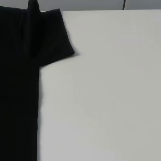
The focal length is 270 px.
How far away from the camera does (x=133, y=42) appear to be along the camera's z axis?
1.923 ft

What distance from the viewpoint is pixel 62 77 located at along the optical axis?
50.8cm

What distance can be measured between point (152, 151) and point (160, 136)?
1.20 inches

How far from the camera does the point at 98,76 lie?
1.685 feet

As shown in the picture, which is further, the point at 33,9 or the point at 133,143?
the point at 33,9

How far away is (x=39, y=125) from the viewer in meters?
0.433

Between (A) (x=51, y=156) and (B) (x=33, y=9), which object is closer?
(A) (x=51, y=156)

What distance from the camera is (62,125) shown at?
43.5cm

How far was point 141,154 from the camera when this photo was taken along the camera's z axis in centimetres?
40.8

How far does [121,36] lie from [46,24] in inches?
6.67

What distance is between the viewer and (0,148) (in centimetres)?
40.0

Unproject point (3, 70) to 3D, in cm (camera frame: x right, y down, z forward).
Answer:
(-14.9, -1.9, 51.5)

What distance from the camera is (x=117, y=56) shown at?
1.820 feet

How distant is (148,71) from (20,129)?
264 millimetres

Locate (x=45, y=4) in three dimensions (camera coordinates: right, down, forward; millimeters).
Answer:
(-99, -215, 769)

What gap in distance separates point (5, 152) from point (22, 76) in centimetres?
16.0

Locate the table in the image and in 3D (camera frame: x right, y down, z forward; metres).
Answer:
(118, 90), at (0.067, 0.019, 0.492)
